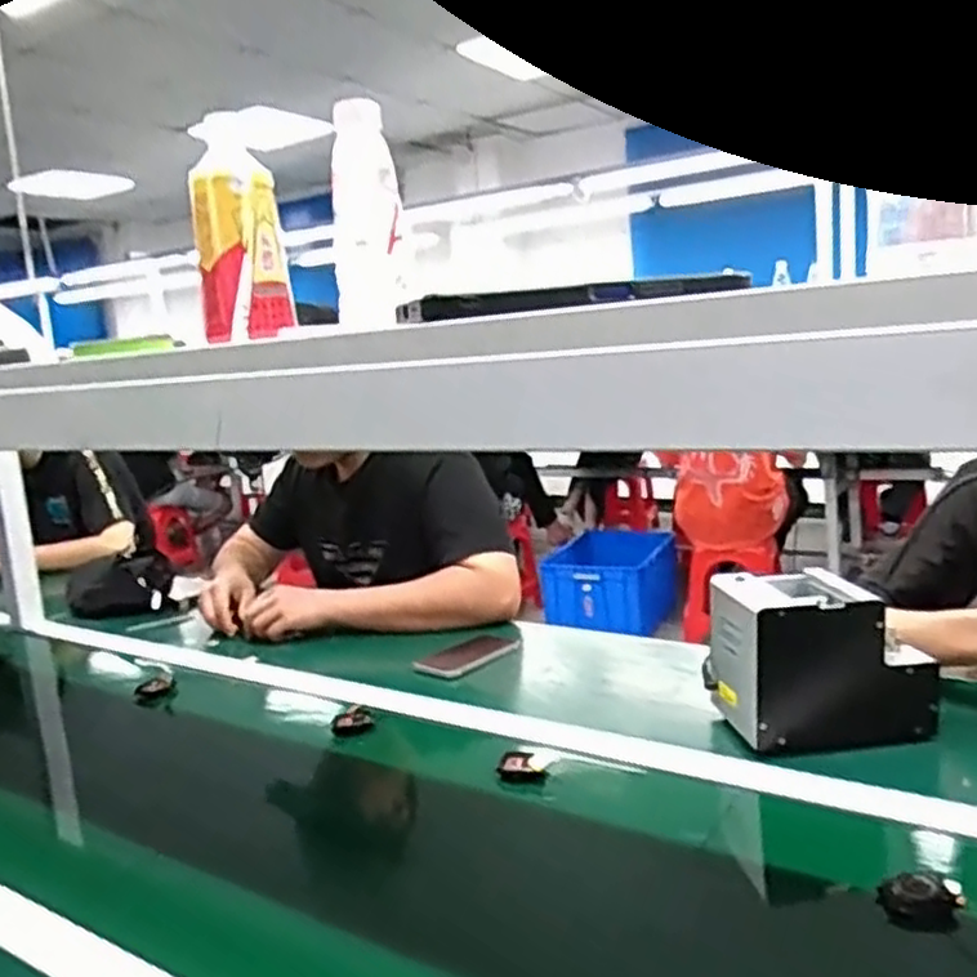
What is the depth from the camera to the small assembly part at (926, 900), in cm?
61.0
